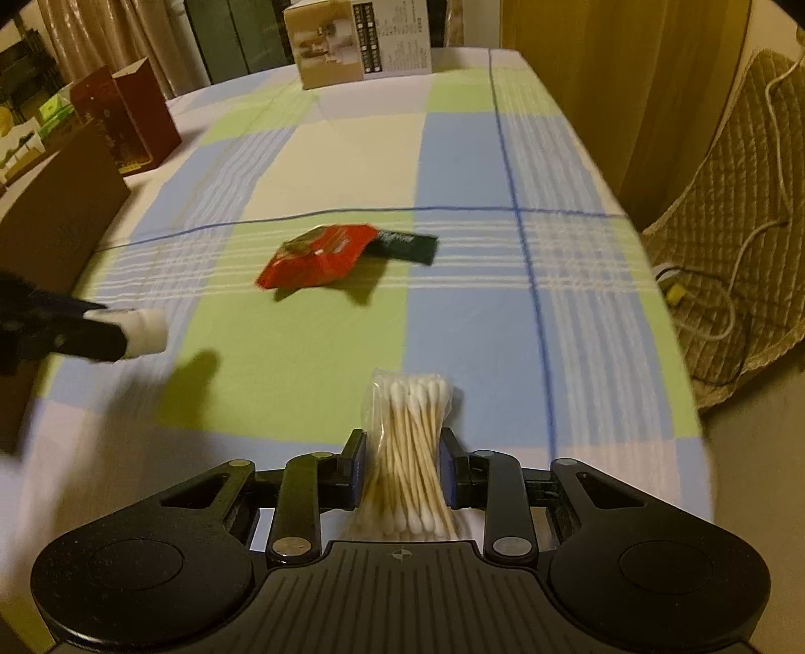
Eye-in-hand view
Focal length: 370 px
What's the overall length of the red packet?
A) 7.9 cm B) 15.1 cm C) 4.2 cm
A) 7.9 cm
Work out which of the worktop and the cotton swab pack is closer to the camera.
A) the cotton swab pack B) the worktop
A) the cotton swab pack
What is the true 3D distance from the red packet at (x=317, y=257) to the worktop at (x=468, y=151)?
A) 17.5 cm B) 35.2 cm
A) 17.5 cm
